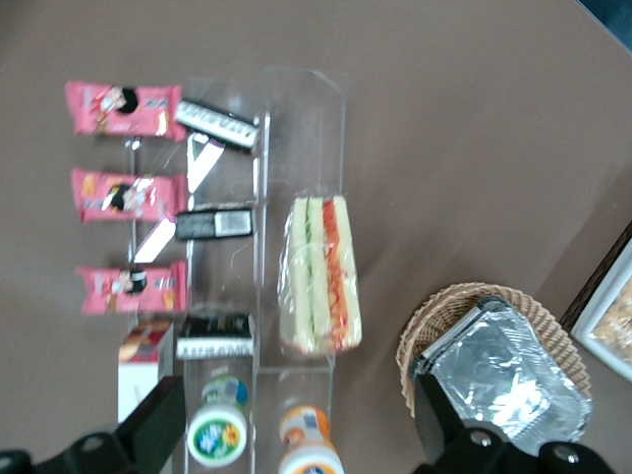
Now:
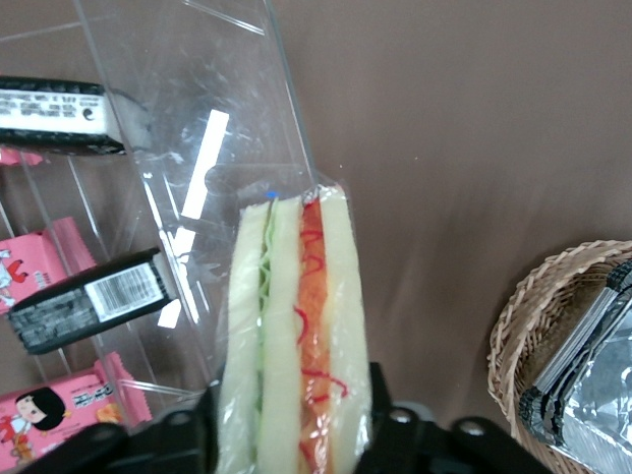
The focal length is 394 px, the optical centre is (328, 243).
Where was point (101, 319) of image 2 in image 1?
[216, 234]
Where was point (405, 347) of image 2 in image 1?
hidden
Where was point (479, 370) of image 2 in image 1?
[394, 345]
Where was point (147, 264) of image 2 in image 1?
[248, 212]
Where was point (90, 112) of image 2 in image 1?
[249, 134]
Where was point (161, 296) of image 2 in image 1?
[249, 230]
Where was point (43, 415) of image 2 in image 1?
[131, 285]
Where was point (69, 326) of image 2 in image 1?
[200, 231]
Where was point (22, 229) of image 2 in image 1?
[140, 171]
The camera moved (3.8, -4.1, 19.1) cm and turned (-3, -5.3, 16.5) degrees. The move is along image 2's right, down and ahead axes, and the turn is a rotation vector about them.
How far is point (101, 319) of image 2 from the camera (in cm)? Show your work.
Same point in image 1: (216, 234)
Lens distortion: small
With the camera's turn undone = (216, 234) rotated by (3, 5.3, -16.5) degrees = (253, 240)
Parallax in x = 253 - 101 = 152 px
Pixels from centre = 253 - 328 = -75 px
Depth = (focal length * move right - pixels from centre * move ahead) / parallax = (394 * 3.8 - (-75) * 19.1) / 152 = (1497.2 - (-1432.5)) / 152 = 2929.7 / 152 = 19.3 cm
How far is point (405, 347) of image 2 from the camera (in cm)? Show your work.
Same point in image 1: hidden, so can't triangulate
Estimated depth ≈ 35.6 cm
